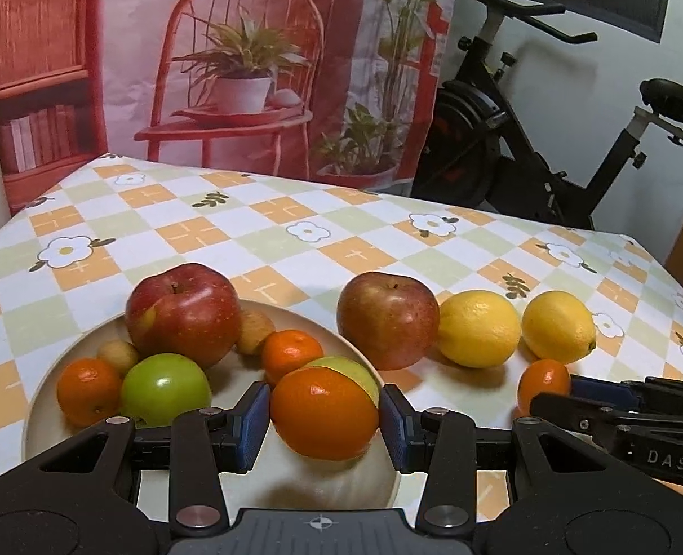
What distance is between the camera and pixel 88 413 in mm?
177

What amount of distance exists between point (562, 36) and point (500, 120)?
1.401 ft

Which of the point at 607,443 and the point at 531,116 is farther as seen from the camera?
the point at 531,116

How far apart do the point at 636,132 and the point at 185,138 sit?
1173mm

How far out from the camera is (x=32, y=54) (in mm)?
485

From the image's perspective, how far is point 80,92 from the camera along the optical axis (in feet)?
1.933

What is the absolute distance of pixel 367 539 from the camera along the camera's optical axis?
5.3 centimetres

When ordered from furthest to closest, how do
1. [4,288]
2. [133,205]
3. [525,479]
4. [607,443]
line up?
1. [133,205]
2. [4,288]
3. [607,443]
4. [525,479]

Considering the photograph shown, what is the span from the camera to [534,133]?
1408 millimetres

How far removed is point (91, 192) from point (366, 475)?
0.431 metres

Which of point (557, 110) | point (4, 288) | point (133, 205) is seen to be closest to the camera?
point (4, 288)

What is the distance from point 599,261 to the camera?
0.488 m

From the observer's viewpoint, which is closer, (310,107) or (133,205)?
(133,205)

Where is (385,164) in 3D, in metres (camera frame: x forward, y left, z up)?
(1.293, -0.140, 0.356)

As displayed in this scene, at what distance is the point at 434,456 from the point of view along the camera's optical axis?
82 millimetres

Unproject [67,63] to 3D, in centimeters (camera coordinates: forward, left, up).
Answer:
(54.3, 46.3, 37.6)

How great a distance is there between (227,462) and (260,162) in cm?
94.6

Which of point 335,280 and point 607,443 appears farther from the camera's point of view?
point 335,280

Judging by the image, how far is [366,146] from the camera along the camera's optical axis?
1.200 meters

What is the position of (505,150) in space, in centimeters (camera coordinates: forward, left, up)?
(132.0, -56.2, 43.6)

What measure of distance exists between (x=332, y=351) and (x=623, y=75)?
1.477 meters

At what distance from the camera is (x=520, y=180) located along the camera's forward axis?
4.118 feet

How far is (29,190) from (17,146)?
88mm
